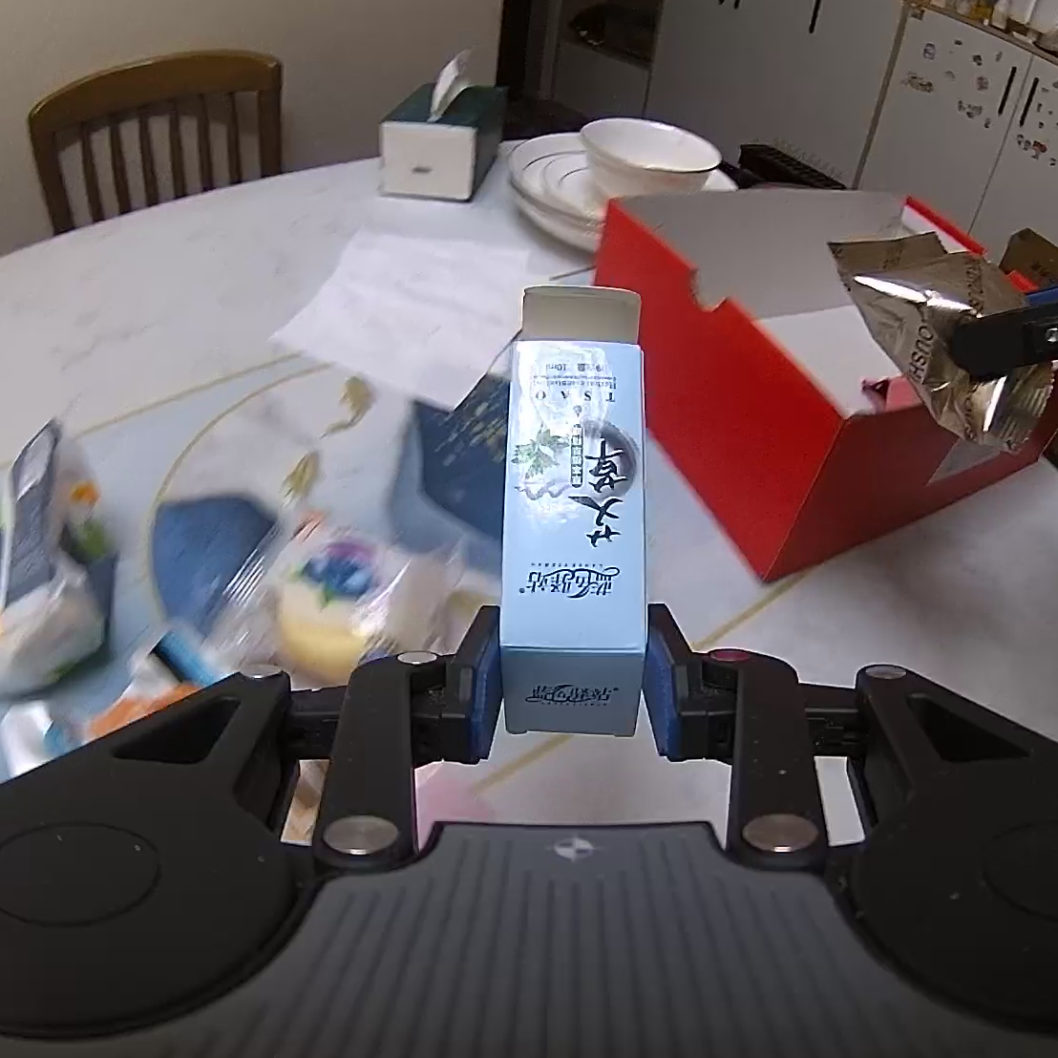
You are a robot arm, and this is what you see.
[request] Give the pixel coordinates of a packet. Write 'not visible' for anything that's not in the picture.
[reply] (934, 324)
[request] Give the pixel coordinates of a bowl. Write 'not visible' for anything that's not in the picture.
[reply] (628, 171)
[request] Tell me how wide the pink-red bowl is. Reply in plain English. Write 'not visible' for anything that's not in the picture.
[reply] not visible
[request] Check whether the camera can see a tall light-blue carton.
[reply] Yes
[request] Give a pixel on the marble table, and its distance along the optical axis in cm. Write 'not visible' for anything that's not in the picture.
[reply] (103, 314), 43.8 cm
